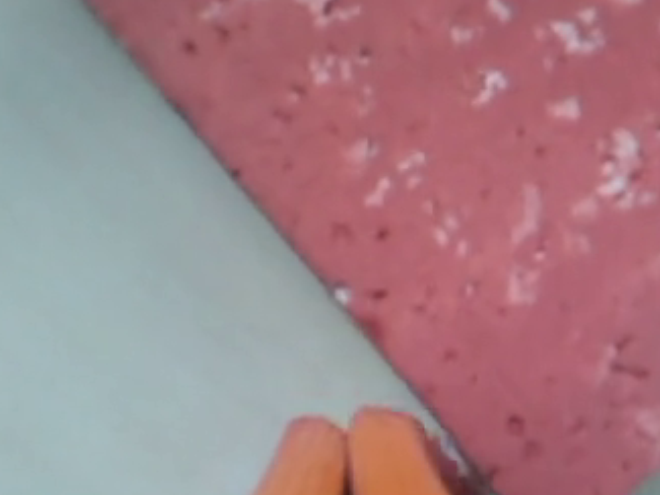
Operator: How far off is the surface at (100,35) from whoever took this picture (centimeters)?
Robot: 16
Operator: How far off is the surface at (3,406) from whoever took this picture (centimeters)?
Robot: 16
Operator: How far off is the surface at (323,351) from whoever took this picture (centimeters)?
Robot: 16
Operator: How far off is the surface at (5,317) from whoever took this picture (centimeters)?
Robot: 16
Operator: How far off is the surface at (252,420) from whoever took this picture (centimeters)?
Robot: 16
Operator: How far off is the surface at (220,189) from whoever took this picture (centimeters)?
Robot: 16
